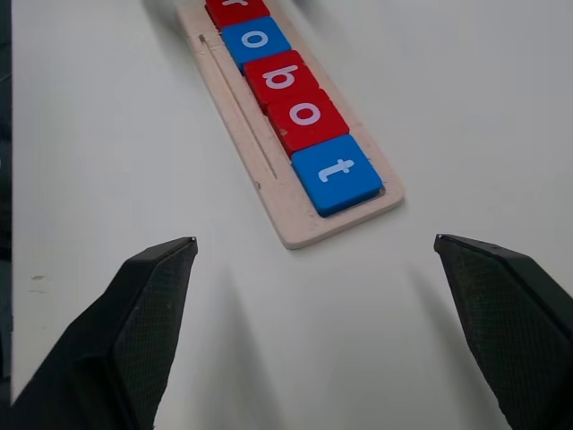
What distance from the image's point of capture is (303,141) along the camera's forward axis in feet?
0.52

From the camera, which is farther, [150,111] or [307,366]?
[150,111]

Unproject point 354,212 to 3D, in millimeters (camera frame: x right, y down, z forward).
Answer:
(30, -1, 149)

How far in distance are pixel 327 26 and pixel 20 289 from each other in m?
0.20

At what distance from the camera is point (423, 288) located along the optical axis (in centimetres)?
13.8

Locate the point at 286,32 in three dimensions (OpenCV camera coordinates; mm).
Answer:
(3, -102, 198)

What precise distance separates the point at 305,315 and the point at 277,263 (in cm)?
2.3

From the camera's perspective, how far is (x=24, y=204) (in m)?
0.15

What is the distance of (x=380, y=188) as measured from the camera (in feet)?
0.50

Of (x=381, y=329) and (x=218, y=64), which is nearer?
(x=381, y=329)

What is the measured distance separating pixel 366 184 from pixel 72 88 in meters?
0.16

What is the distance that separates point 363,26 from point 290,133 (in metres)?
0.10

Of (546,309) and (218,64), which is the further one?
(218,64)

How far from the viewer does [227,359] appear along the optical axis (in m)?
0.13

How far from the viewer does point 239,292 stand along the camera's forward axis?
13.7 cm

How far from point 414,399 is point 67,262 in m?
0.14

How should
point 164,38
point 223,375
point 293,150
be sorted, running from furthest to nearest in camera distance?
point 164,38 → point 293,150 → point 223,375

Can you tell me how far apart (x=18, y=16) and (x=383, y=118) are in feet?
0.73

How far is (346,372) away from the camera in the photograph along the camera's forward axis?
12.5 cm

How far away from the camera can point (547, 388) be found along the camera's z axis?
61mm

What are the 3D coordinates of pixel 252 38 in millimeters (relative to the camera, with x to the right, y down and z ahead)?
(-16, -96, 191)

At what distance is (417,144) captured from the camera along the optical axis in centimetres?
16.6

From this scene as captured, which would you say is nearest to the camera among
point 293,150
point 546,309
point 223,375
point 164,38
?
point 546,309
